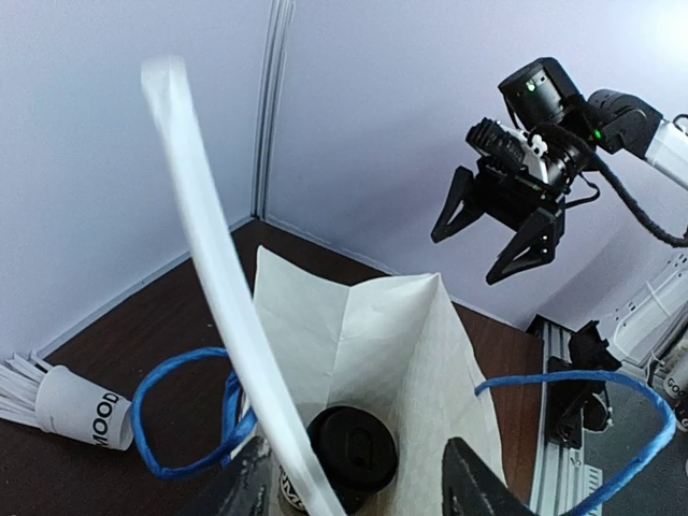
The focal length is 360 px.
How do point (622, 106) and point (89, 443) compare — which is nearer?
point (622, 106)

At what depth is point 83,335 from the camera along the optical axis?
45.7 cm

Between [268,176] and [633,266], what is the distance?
832 millimetres

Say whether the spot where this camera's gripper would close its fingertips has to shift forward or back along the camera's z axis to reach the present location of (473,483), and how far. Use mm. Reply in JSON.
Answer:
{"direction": "back", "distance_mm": 26}

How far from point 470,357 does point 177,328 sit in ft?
1.55

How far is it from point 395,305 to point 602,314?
0.63 meters

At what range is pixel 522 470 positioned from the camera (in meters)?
0.42

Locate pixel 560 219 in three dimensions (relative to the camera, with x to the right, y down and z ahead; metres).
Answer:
(0.184, -0.044, 0.284)

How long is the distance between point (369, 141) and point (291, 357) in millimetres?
538

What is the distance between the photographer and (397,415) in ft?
1.05

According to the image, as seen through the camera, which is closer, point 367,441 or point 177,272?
point 367,441

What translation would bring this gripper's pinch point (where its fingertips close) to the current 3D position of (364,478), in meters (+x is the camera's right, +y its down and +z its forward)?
(0.008, 0.117, 0.166)

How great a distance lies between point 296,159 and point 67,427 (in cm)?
67.9

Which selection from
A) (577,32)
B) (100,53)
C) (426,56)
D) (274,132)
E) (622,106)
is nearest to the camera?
(622,106)

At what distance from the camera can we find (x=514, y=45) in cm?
49.7

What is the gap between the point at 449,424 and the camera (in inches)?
8.09

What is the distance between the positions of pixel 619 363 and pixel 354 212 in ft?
1.96

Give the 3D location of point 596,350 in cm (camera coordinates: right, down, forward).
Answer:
(34.9, 11.8, 43.2)

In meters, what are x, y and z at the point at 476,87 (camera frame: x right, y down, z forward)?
(0.219, -0.321, 0.562)

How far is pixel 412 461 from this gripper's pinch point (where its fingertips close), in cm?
19.4

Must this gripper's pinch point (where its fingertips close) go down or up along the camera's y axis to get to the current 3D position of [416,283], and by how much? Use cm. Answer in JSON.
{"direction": "up", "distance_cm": 4.3}

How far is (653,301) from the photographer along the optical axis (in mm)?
378

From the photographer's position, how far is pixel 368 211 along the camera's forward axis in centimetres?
77.2

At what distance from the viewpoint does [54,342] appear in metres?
0.43

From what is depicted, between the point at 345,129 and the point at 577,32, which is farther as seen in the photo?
the point at 345,129

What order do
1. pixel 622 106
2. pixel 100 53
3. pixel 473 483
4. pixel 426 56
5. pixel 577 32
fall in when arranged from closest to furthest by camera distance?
pixel 473 483
pixel 622 106
pixel 100 53
pixel 577 32
pixel 426 56

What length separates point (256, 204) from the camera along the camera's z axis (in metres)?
0.87
